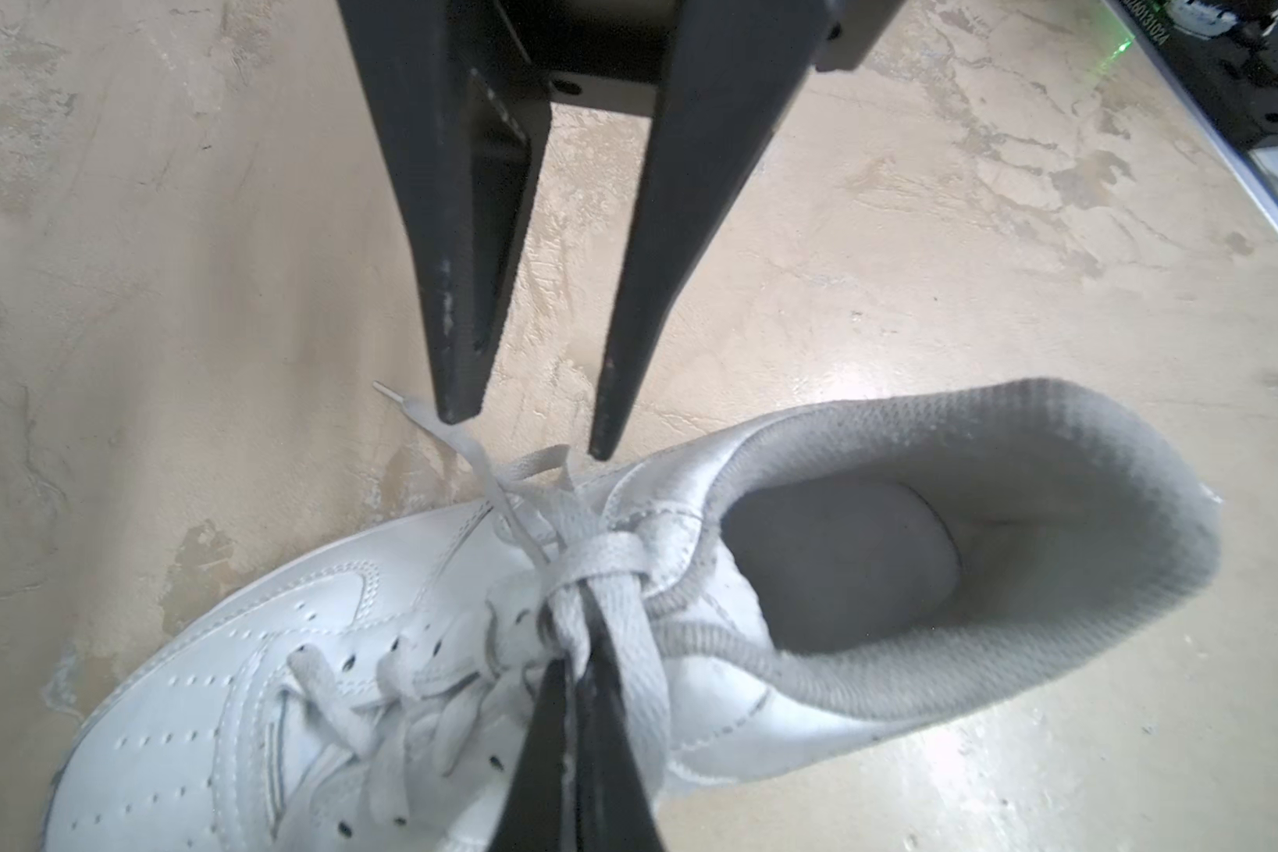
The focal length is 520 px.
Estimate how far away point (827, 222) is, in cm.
26.5
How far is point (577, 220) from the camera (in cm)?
26.7
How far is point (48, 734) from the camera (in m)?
0.18
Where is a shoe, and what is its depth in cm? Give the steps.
Location: (1043, 540)
Edge pixels: (168, 645), (1162, 613)
Apparent span = sqrt((1162 - 168)^2 + (645 - 613)^2) = 995 px
Physical span ≈ 23.8 cm
Depth = focal length * physical span / apparent span = 520 * 23.8 / 995 = 12.4 cm
